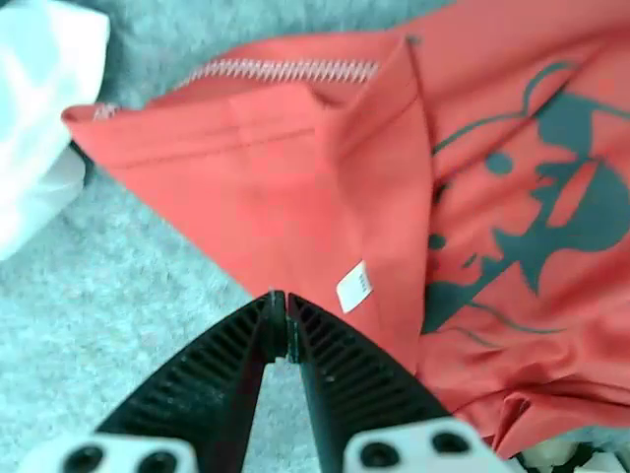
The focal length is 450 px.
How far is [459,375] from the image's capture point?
19.5 cm

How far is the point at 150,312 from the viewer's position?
8.55 inches

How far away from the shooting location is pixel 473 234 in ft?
0.56

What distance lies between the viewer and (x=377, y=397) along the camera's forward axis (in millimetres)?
88

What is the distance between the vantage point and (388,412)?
0.275ft

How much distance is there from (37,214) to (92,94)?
4.8 centimetres

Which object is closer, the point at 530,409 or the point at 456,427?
the point at 456,427

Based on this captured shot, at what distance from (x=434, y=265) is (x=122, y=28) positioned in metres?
0.15

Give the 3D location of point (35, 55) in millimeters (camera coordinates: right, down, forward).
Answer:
(-89, -58, 150)

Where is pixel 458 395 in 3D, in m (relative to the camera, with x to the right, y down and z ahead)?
(0.069, 0.074, 0.202)

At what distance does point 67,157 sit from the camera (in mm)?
171

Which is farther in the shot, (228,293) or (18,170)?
(228,293)

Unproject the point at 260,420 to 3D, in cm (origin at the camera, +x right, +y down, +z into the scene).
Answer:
(-2.4, 10.5, 24.9)

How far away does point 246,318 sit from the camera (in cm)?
11.8

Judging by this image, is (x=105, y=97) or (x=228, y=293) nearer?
(x=105, y=97)

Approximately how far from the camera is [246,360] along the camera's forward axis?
0.10m

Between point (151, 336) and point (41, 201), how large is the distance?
0.294ft

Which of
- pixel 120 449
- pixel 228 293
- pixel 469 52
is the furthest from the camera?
pixel 228 293

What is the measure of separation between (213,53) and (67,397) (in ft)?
0.65

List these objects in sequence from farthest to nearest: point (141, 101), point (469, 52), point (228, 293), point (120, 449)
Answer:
1. point (228, 293)
2. point (141, 101)
3. point (469, 52)
4. point (120, 449)

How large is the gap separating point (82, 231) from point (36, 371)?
92 millimetres

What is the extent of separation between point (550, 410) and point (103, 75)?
0.23 m

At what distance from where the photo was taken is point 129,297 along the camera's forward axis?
0.21 meters
